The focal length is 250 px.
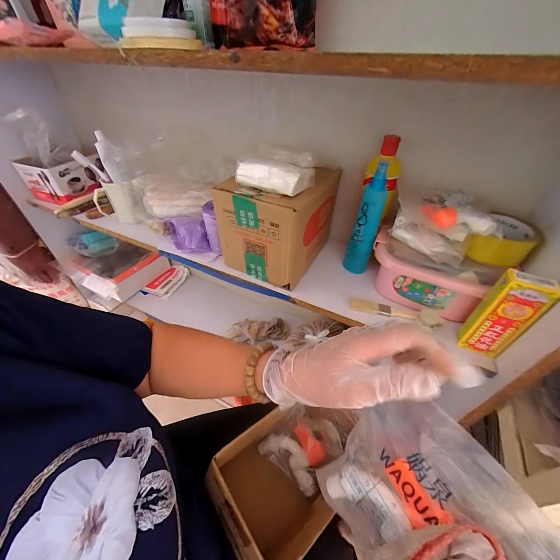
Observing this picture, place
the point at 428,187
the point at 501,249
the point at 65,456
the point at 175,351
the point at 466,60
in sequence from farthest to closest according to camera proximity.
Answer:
1. the point at 428,187
2. the point at 501,249
3. the point at 175,351
4. the point at 466,60
5. the point at 65,456

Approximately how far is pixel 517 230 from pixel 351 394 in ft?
1.316

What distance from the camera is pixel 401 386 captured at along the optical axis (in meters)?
0.182

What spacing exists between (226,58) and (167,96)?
416 mm

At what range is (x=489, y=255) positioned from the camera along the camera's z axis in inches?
14.65

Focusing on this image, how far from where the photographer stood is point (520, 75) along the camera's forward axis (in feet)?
0.611

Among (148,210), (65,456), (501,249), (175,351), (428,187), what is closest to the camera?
(65,456)

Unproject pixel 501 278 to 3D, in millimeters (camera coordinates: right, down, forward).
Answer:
(279, -1, 315)

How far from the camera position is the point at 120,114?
644 millimetres

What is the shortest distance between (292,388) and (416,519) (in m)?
0.120

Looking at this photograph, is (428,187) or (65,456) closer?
(65,456)

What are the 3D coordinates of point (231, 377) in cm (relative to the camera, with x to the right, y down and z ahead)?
(-5.3, 10.6, 27.1)

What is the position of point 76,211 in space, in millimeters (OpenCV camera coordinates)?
(-539, -183, 666)

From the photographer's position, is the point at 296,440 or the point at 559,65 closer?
the point at 559,65

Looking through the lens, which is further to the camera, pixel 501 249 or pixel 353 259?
pixel 353 259

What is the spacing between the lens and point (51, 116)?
23.60 inches

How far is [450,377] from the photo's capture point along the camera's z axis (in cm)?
19.0

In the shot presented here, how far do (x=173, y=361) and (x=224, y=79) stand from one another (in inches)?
18.88

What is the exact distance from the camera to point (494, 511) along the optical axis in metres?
0.156

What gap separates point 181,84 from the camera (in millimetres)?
512

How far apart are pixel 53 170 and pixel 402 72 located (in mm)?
817

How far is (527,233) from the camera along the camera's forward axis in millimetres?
367

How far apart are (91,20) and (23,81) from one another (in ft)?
1.044
